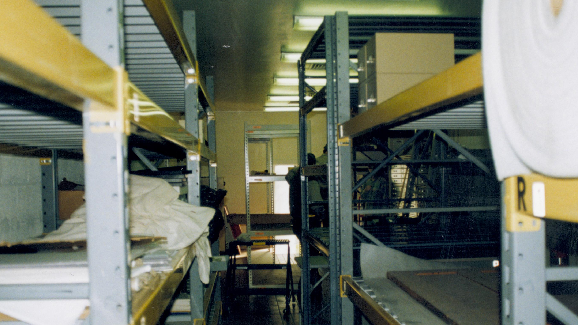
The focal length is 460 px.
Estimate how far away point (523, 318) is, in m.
1.200
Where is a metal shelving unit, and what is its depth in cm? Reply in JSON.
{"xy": [345, 162], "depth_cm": 275.5}
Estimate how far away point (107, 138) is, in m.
1.179
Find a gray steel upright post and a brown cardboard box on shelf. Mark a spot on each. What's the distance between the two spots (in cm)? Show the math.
Gray steel upright post: at (194, 189), depth ≈ 267.2 cm
Brown cardboard box on shelf: at (400, 63), depth ≈ 243.9 cm
Difference in the image plane ≈ 133.6 cm
Depth difference = 267.2 − 243.9 = 23.3 cm
Straight-line distance = √(difference in the image plane² + depth difference²) = √(133.6² + 23.3²) = 135.6 cm
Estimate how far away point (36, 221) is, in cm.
269.5
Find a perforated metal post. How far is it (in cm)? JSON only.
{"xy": [339, 202], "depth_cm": 277.6}
